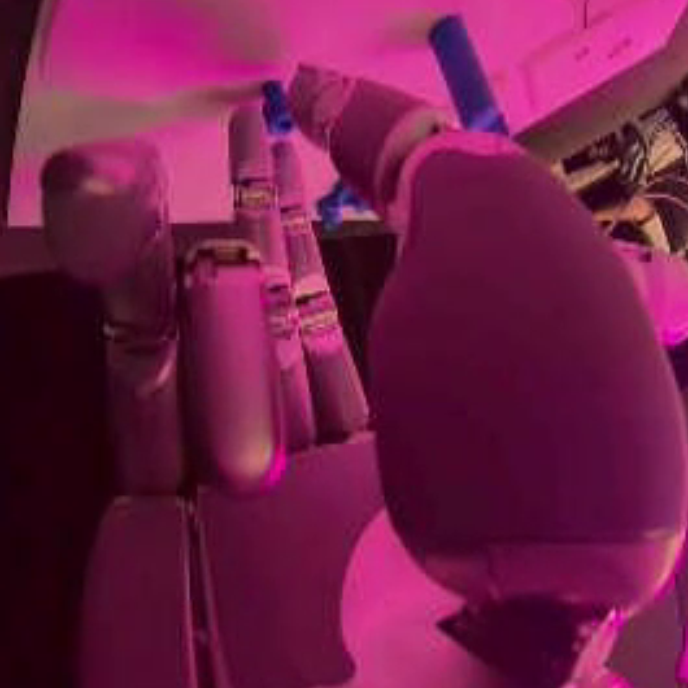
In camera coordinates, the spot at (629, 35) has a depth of 0.16 meters.
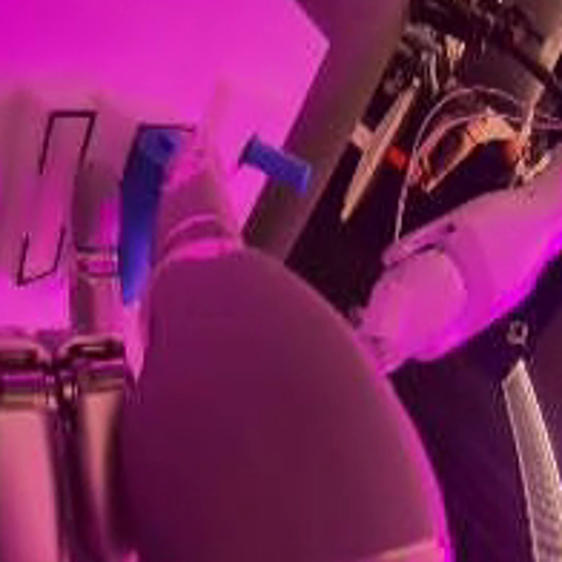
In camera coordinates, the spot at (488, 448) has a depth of 2.18 meters.
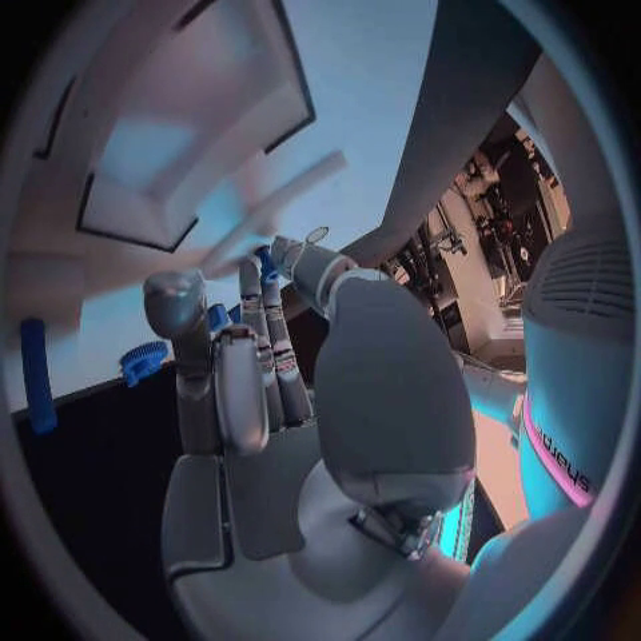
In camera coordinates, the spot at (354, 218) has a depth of 0.17 meters.
